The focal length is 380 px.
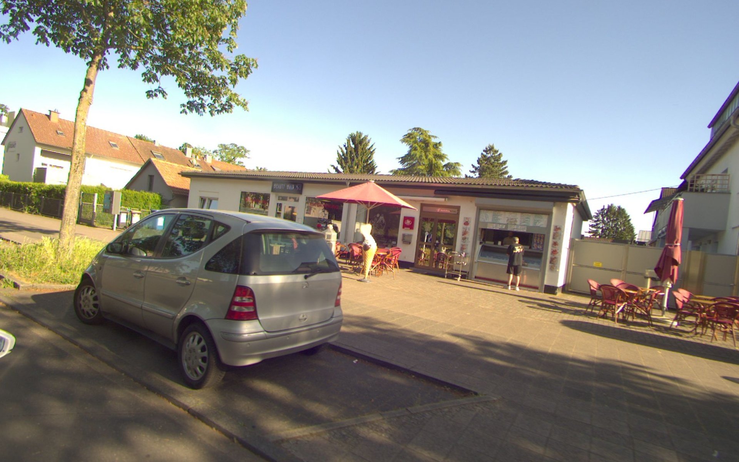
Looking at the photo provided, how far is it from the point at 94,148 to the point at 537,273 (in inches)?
1778

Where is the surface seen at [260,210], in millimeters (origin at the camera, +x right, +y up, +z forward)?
(-5868, 1578, 20082)

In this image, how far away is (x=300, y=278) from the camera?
12.2ft

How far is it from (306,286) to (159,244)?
170 centimetres

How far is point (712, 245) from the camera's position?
15891 millimetres

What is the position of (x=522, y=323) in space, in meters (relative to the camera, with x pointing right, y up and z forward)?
(2.96, -1.54, 7.42)

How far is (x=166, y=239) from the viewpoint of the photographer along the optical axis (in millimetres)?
4019

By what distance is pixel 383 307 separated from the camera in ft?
24.7

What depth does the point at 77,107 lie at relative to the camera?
7.62 metres

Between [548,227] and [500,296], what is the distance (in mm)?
3498

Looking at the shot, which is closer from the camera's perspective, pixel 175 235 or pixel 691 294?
pixel 175 235

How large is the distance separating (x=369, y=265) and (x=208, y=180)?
51.4 ft

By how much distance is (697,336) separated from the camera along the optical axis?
8227 mm

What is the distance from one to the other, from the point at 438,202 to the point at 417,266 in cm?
258

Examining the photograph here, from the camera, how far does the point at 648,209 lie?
25.4 meters

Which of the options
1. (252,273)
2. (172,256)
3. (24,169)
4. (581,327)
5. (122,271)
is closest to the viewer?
(252,273)

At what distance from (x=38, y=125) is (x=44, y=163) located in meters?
3.78

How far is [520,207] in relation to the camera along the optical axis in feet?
42.4

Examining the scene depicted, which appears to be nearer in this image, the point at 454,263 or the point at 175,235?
the point at 175,235

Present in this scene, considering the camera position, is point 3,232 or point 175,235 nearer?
point 175,235

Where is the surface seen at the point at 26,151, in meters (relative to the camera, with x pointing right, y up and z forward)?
(-33.56, 8.44, 36.99)

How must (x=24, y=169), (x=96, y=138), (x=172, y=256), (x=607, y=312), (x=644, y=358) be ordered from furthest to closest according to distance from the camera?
1. (x=96, y=138)
2. (x=24, y=169)
3. (x=607, y=312)
4. (x=644, y=358)
5. (x=172, y=256)

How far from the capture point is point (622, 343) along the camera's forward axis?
673cm
